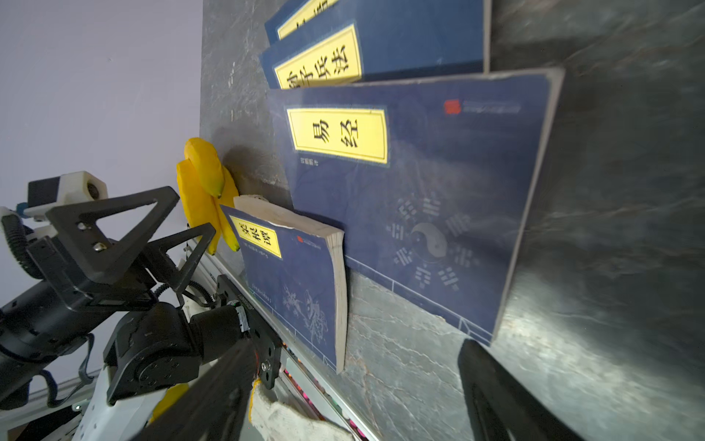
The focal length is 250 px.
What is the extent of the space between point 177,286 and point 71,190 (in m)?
0.13

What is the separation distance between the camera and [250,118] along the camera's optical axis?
0.34 metres

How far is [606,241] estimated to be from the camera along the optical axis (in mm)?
110

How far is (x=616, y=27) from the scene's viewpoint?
0.347 feet

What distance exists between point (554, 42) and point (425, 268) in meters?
0.13

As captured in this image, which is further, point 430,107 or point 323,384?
point 323,384

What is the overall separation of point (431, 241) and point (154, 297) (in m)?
0.31

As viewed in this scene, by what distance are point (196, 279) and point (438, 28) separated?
605 mm

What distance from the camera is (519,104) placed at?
0.313 feet

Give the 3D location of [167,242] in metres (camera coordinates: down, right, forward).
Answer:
(0.034, -0.229, 0.300)

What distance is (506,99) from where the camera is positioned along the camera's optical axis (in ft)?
0.32

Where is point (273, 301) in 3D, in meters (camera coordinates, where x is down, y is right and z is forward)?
(0.099, -0.099, 0.295)

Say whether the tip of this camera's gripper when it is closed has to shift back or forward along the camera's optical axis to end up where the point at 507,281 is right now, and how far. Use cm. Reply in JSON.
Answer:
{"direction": "forward", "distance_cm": 2.9}

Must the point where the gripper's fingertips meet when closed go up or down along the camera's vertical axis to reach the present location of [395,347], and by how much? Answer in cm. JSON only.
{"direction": "down", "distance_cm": 4.7}

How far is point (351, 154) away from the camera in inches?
6.78

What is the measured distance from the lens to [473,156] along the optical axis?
0.383 ft

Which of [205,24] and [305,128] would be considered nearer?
[305,128]

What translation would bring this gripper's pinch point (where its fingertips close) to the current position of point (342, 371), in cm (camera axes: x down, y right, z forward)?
(9.0, -1.2, 13.8)

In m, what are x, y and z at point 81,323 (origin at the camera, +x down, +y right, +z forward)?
(0.089, -0.235, 0.211)

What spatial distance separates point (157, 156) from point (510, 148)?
612mm

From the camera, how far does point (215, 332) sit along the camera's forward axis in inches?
12.54

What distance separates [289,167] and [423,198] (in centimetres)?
13.1

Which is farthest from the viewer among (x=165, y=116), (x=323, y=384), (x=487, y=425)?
(x=165, y=116)

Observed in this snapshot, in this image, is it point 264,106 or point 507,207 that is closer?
point 507,207

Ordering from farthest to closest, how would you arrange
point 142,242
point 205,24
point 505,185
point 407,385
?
point 205,24 → point 142,242 → point 407,385 → point 505,185

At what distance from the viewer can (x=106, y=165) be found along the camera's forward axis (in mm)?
453

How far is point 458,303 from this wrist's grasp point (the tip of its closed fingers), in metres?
0.08
